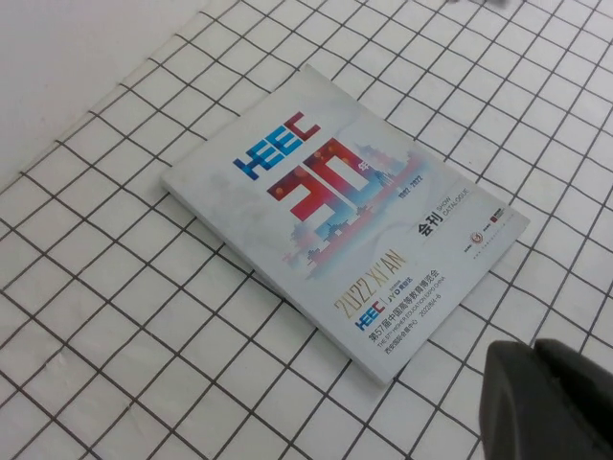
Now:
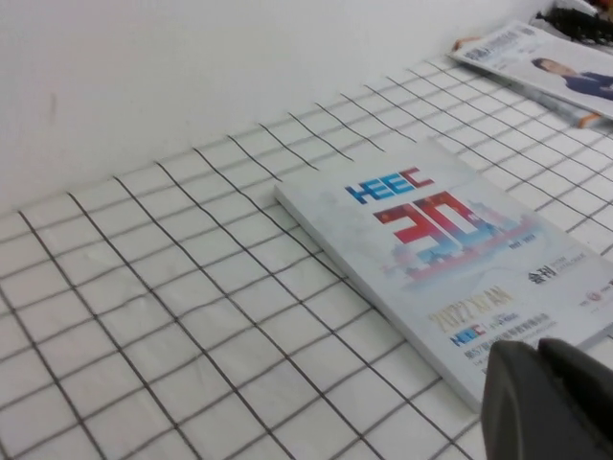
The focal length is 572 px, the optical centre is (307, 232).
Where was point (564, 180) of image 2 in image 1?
[444, 83]
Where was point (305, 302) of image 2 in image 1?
[219, 312]
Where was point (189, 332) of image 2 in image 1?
[114, 381]
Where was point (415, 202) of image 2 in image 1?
[305, 162]
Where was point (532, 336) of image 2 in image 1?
[424, 300]
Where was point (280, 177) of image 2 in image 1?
[162, 157]
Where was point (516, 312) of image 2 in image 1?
[410, 276]
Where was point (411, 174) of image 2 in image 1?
[296, 123]
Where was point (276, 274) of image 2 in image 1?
[185, 286]
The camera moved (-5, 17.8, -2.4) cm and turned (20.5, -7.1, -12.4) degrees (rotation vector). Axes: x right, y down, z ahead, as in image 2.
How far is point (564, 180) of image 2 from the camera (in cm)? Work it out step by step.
In image 1: (444, 83)
Lens distortion: small
With the camera's turn undone = (444, 83) rotated by (-20.5, 7.1, 12.4) degrees = (526, 329)
Disparity in y = 329 - 180 = 149 px
Pixels from centre = 329 - 232 = 97 px
Depth = (focal length * move down - pixels from centre * move ahead) / disparity = (572 * 17.8 - 97 * (-2.4)) / 149 = (10181.6 - (-232.8)) / 149 = 10414.4 / 149 = 69.9 cm
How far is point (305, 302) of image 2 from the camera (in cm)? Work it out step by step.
In image 1: (219, 312)
Lens distortion: small
With the camera's turn undone = (219, 312) rotated by (-20.5, 7.1, 12.4) degrees = (244, 521)
Disparity in y = 521 - 302 = 219 px
Pixels from centre = 521 - 232 = 289 px
Depth = (focal length * move down - pixels from centre * move ahead) / disparity = (572 * 17.8 - 289 * (-2.4)) / 219 = (10181.6 - (-693.6)) / 219 = 10875.2 / 219 = 49.7 cm
